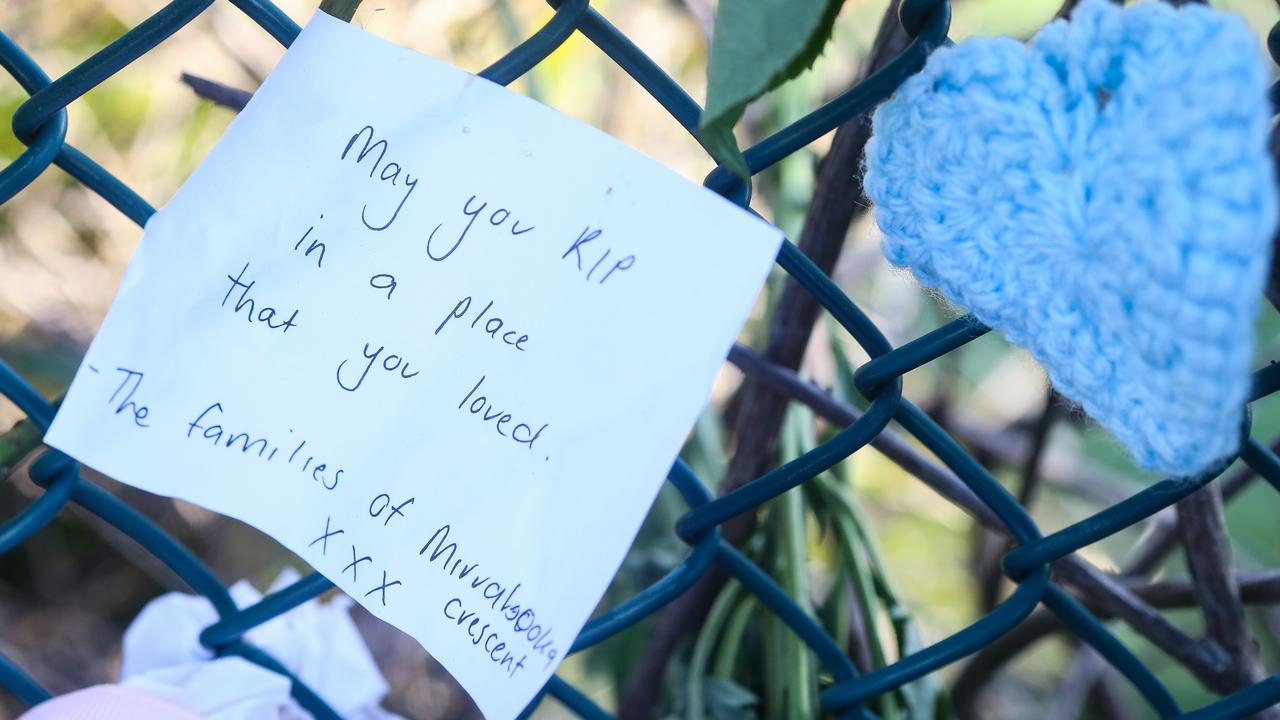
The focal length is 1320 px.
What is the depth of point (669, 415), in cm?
23.3
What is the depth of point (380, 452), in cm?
24.5
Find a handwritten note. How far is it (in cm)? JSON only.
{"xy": [420, 347], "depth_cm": 24.1}
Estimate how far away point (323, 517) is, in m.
0.250
